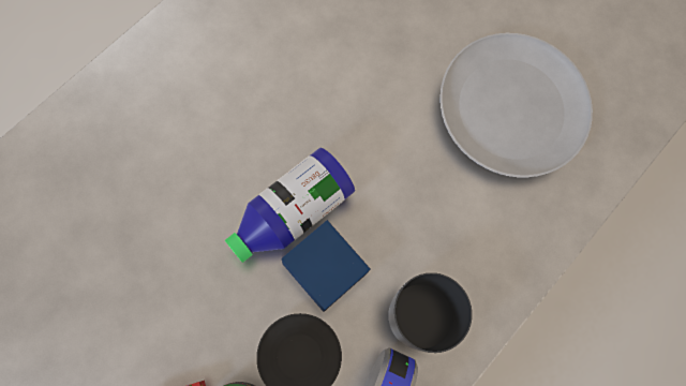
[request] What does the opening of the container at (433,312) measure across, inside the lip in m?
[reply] 0.074
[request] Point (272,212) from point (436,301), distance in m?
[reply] 0.202
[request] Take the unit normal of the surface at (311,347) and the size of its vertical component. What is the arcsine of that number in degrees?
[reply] 89
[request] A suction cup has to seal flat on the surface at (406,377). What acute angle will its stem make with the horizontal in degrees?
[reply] 59
